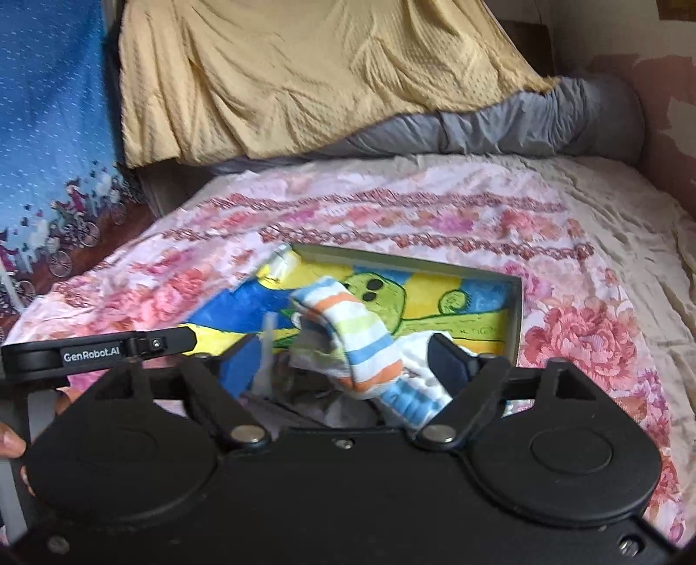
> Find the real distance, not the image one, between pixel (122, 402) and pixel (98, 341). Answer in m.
0.181 m
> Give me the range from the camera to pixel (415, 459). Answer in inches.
2.1 in
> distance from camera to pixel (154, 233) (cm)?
71.2 cm
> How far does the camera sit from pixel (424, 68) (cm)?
85.3 cm
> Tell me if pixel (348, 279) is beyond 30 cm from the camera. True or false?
true
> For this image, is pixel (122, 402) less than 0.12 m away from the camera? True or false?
true
